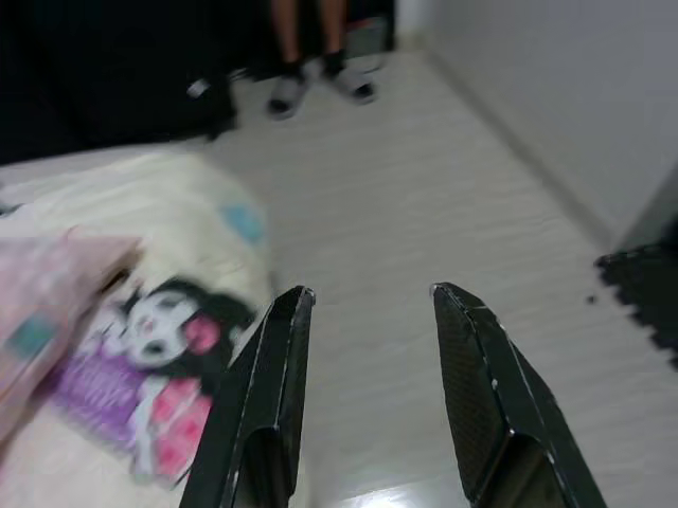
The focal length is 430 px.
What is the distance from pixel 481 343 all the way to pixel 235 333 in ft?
1.51

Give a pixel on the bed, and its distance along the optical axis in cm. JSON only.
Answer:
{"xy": [180, 217], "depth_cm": 58.9}

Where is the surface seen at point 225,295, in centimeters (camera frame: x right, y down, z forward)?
(-14.6, 5.4, 54.2)

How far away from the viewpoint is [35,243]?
17.99 inches

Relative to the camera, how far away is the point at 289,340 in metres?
0.08

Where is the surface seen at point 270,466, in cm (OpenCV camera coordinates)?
(-1.2, 3.6, 7.1)

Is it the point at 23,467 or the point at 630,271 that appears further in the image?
the point at 630,271

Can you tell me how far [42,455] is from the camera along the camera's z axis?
0.38m

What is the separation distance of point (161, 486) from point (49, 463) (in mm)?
108

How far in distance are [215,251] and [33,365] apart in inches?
9.68

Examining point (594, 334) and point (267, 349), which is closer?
point (267, 349)

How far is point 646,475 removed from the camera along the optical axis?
77.5 centimetres

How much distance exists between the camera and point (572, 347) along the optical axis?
2.898ft

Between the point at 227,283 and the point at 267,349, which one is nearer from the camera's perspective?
the point at 267,349

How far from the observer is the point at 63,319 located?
43.4 centimetres

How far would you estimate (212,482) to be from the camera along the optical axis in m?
0.06

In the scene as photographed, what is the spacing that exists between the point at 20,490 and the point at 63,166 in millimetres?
548

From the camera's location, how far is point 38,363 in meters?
0.41
